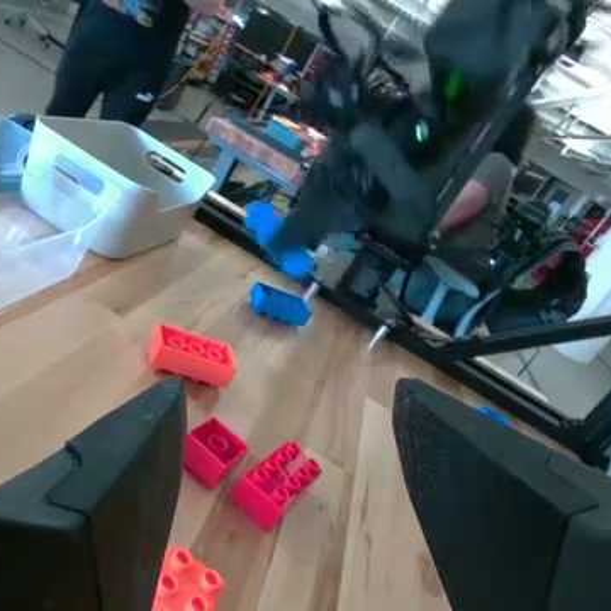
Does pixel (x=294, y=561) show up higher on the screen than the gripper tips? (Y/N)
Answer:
N.
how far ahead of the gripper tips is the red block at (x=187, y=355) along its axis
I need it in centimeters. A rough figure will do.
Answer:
28 centimeters forward.
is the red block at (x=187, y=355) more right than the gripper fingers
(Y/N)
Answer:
N
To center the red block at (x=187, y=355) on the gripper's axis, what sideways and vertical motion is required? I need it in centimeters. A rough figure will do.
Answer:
To center the red block at (x=187, y=355) on the tool axis, the gripper moves 6 centimeters to the left and 11 centimeters down.
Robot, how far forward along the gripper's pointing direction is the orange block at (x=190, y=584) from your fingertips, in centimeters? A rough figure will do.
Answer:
Approx. 9 centimeters.
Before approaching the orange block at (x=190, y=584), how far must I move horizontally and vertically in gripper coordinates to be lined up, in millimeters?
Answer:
The gripper should go 37 millimeters to the left and 143 millimeters down.
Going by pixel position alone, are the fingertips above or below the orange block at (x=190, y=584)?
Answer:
In the frame, the fingertips are above the orange block at (x=190, y=584).
